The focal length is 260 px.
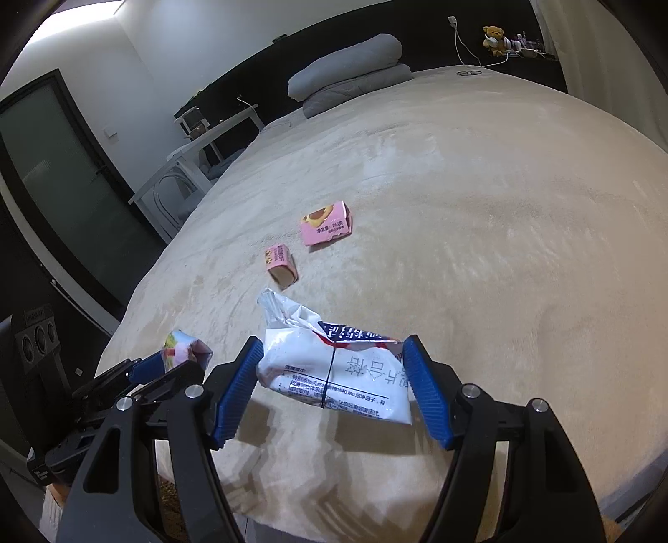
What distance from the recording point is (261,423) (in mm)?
207

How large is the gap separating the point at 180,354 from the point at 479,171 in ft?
1.29

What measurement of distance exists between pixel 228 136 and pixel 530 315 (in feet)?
7.24

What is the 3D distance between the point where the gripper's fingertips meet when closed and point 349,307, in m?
0.11

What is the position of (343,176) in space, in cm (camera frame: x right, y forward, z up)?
(2.2, 41.5, 17.2)

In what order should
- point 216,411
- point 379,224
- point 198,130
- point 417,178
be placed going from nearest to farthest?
point 216,411, point 379,224, point 417,178, point 198,130

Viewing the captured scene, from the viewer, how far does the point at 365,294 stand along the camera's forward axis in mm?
238

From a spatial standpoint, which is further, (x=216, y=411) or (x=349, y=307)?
(x=349, y=307)

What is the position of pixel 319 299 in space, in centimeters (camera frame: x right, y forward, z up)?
(-1.1, 25.4, -2.2)

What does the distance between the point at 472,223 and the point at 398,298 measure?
12.4 cm

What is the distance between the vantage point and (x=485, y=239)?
0.742 feet

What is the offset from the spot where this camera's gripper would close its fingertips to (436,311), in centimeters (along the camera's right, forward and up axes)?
(8.8, 7.3, 0.8)

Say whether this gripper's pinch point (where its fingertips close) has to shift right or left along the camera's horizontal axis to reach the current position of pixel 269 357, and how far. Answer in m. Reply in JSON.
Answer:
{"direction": "left", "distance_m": 0.027}

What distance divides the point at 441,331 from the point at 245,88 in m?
2.04

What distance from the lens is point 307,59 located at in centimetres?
127.3

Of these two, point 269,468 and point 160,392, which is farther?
point 269,468

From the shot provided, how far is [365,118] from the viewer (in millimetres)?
569

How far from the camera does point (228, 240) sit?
0.44 m

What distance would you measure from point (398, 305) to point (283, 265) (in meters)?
0.13

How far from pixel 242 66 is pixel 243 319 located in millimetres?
1954

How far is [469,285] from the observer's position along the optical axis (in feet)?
0.67

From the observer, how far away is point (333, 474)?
154 millimetres

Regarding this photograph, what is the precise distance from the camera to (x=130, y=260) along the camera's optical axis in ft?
3.97

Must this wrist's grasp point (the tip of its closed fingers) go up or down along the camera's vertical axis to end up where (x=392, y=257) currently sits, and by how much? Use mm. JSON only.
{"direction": "up", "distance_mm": 56}

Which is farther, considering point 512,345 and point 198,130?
point 198,130

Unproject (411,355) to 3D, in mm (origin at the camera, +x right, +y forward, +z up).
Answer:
(34, 100, -33)

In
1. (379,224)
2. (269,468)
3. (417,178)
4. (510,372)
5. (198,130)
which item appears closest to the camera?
(510,372)
